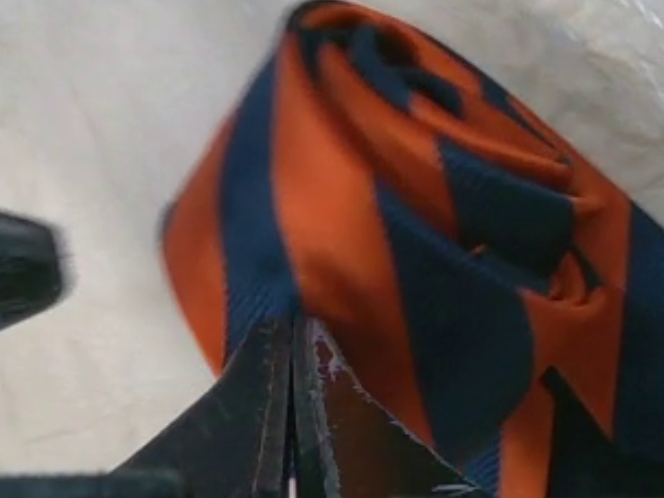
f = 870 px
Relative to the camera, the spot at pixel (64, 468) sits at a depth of 278 mm.
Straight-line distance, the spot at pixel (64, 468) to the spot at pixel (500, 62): 191 mm.
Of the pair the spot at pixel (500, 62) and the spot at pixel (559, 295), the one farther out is the spot at pixel (500, 62).
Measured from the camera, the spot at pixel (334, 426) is 97 mm away.
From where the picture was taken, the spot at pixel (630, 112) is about 167 mm away.
